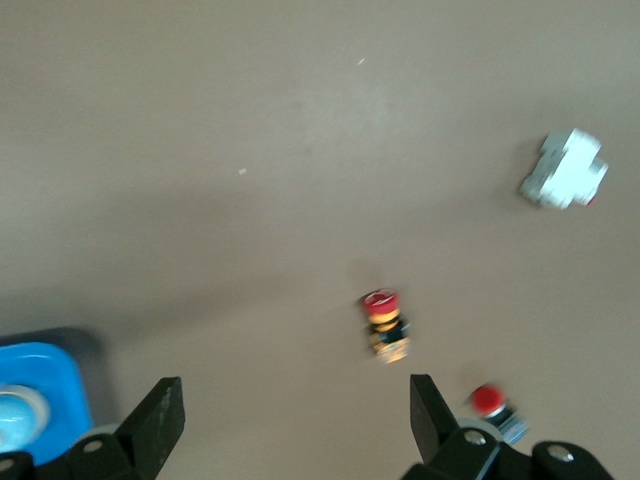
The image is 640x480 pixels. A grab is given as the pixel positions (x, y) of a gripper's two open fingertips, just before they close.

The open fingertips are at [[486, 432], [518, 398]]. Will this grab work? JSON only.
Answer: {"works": true}

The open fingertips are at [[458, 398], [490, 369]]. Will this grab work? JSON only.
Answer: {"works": false, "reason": "misses"}

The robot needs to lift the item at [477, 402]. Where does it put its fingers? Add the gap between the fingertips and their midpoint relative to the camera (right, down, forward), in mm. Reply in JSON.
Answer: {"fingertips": [[478, 424], [510, 397]], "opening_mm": 56, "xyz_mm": [228, 224, 507]}

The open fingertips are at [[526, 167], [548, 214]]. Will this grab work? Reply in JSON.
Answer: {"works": true}

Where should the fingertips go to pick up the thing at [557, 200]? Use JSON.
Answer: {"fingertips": [[540, 146], [576, 203]]}

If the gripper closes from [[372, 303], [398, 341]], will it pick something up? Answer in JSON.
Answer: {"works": false, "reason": "too_narrow"}

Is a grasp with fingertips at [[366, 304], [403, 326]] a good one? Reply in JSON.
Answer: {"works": false, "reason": "finger_hits_object"}

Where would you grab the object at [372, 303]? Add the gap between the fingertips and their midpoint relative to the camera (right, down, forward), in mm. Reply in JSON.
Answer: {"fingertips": [[361, 331], [409, 315]], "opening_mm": 61, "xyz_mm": [74, 95, 452]}

